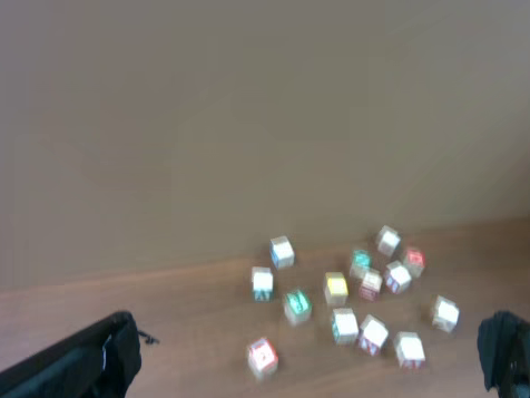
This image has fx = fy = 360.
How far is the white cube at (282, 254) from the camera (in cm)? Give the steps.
Actual span ≈ 5.4 cm
Opposite edges: (278, 238), (285, 266)
Apparent span = √((285 − 278)² + (266 − 238)²) = 29 px
Distance = focal length × actual span ÷ apparent span = 360 × 5.4 ÷ 29 = 67.0 cm
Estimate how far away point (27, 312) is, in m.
0.512
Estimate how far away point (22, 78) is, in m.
0.367
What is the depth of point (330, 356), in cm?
52.8
